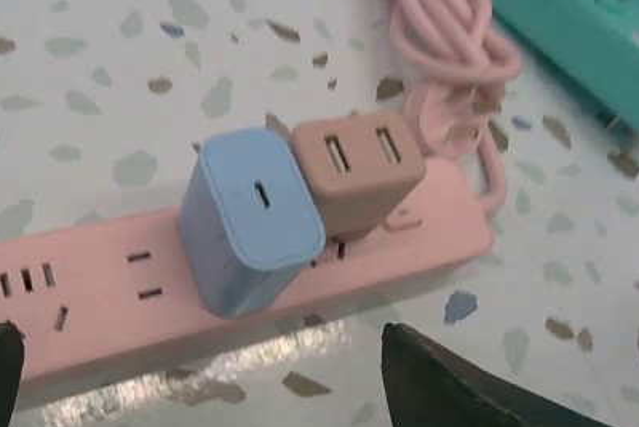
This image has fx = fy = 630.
To centre the pink power strip at (96, 287) in a zoomed-in view, which direction should the view window pan, right or left?
Answer:
Left.
Suppose a caption reads 'the blue adapter at (248, 218) appears on the right side of the pink power strip at (96, 287)'. Is the caption correct?
Answer:
Yes.
To bring the tan adapter at (357, 171) toward the blue adapter at (248, 218), should the gripper drag it rightward in the image?
Answer:
No.
If I crop the image to keep only what lies left of the gripper, will the tan adapter at (357, 171) still be in the crop?
Answer:
No.
